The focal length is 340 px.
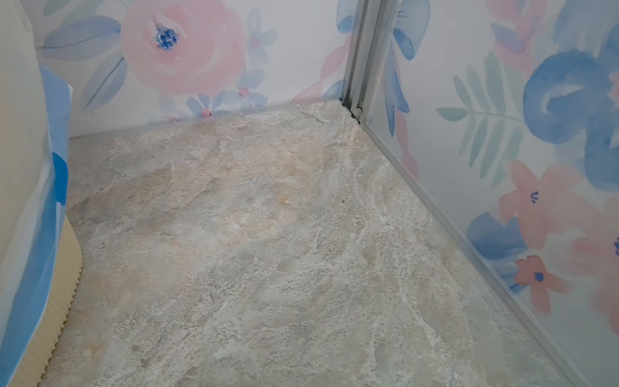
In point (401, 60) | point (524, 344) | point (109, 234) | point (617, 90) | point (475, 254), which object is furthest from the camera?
point (401, 60)

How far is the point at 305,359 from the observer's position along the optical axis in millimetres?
241

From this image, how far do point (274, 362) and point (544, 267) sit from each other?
9.61 inches

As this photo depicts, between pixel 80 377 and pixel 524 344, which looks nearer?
pixel 80 377

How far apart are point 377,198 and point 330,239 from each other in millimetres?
76

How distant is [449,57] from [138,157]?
0.353 metres

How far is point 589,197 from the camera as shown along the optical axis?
27.4 centimetres

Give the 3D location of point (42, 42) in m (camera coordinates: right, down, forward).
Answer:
(-0.295, -0.156, 0.344)

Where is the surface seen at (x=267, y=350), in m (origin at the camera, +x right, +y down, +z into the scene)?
(-0.032, 0.110, 0.241)

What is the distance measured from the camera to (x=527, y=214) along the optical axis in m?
0.323

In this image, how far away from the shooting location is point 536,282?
12.73 inches

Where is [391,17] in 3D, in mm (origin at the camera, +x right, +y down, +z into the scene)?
(97, -204, 458)

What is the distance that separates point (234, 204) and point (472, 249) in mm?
255

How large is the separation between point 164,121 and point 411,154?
0.337 m

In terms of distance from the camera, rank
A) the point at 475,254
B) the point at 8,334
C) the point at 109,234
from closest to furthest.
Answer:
1. the point at 8,334
2. the point at 109,234
3. the point at 475,254

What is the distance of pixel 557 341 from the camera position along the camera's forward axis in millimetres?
295

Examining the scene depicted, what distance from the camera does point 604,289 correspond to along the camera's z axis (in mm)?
274

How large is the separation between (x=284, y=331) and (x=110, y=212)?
0.209m

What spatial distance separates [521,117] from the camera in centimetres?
31.3

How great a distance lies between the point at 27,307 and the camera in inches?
6.29

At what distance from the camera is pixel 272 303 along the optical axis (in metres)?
0.269

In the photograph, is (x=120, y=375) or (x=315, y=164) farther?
(x=315, y=164)

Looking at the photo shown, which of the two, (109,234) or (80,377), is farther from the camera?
(109,234)
